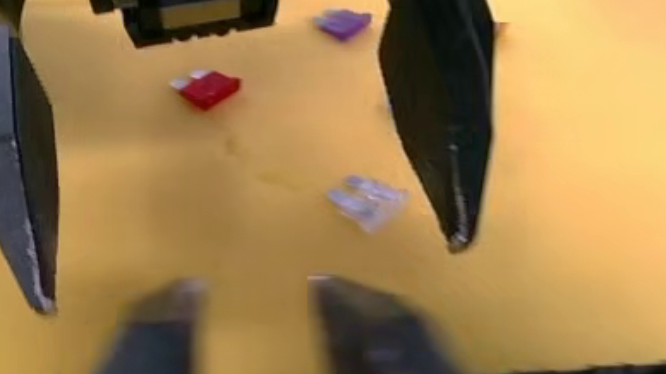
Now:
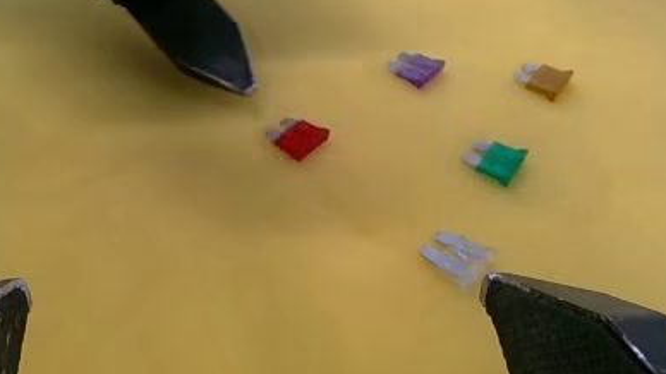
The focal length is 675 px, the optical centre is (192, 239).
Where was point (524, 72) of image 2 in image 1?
hidden
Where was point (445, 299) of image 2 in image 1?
[347, 240]
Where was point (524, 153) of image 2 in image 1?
hidden
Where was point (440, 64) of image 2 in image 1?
[366, 17]
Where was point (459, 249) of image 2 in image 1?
[369, 192]
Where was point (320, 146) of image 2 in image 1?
[229, 96]
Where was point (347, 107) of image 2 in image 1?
[264, 59]
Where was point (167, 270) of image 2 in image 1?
hidden
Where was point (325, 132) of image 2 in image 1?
[236, 83]
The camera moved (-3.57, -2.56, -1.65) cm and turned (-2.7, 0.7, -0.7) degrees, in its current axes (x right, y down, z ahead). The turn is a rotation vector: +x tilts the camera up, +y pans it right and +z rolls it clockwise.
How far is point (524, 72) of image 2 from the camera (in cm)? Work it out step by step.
Same point in image 1: hidden, so can't triangulate
Depth ≈ 27.0 cm
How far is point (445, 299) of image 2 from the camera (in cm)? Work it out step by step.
Same point in image 1: (347, 240)
Lens distortion: small
Corrected for the turn = (347, 240) rotated by (2.7, -0.7, 0.7) degrees = (339, 210)
Disparity in x = 339 − 445 = -106 px
Pixels from centre = 339 − 192 = 147 px
Depth = (focal length × move right − pixels from centre × move ahead) / disparity = (675 × (-3.57) − 147 × (-1.65)) / (-106) = (-2409.75 − (-242.55)) / (-106) = -2167.2 / (-106) = 20.4 cm
